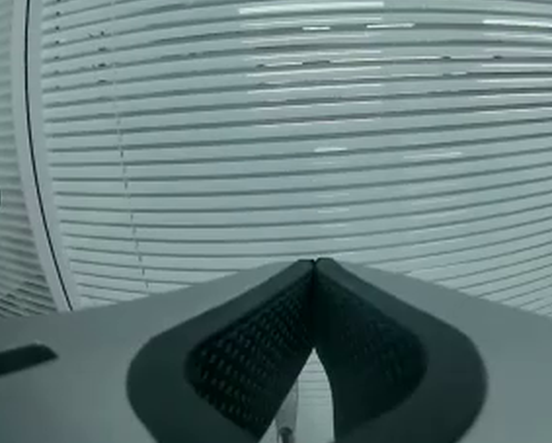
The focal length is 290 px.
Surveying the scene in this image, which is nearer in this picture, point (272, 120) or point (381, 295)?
point (381, 295)

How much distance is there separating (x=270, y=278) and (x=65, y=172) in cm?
42.1

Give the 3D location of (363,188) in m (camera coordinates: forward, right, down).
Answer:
(0.347, 0.105, -0.037)

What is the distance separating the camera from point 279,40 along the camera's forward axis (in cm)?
28.9

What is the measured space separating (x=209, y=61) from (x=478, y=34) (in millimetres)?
338

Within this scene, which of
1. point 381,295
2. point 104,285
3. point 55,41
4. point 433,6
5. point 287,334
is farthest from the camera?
point 104,285

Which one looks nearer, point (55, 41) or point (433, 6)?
point (433, 6)

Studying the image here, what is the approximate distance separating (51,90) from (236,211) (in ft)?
1.03

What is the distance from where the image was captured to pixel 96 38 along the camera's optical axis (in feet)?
1.02

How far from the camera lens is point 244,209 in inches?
14.72

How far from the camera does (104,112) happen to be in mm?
348

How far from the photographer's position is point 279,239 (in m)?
0.39

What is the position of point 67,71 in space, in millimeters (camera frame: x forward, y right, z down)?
(333, -296, -181)

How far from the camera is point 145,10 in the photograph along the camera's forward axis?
0.956ft

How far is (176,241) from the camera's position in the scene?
1.337ft

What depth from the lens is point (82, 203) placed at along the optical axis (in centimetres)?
40.4

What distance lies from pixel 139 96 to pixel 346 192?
0.930 ft

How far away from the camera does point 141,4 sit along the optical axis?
0.947 ft

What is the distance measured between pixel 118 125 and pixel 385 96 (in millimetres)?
339

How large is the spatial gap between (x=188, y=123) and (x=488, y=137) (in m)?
0.38

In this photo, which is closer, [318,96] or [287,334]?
[287,334]

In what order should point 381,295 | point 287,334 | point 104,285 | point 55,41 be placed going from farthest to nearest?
point 104,285, point 55,41, point 287,334, point 381,295

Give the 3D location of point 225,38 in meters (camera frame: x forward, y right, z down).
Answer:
(0.296, -0.066, -0.206)
